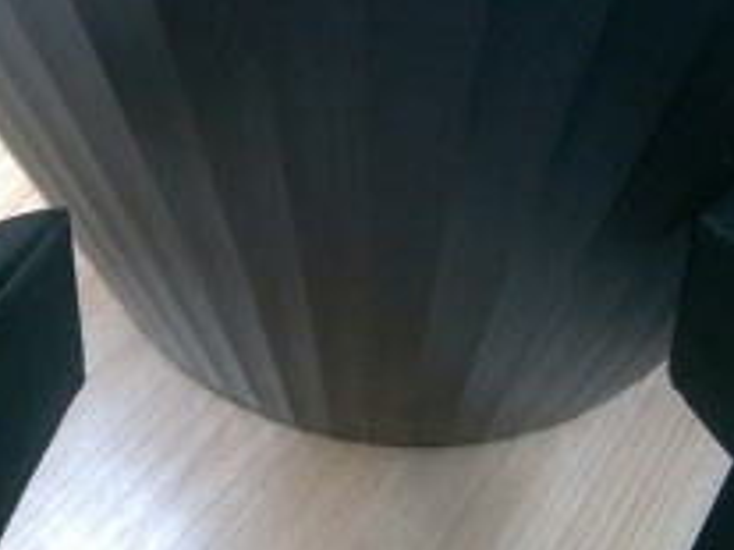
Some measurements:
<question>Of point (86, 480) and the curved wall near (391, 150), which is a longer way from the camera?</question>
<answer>point (86, 480)</answer>
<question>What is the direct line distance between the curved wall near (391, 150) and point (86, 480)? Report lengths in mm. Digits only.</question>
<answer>142</answer>
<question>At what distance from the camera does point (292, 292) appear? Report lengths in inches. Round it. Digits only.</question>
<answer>4</answer>
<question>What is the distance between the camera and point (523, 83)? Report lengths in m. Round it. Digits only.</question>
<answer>0.07</answer>
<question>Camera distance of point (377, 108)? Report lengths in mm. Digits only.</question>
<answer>72</answer>
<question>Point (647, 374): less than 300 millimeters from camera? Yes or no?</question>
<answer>yes</answer>
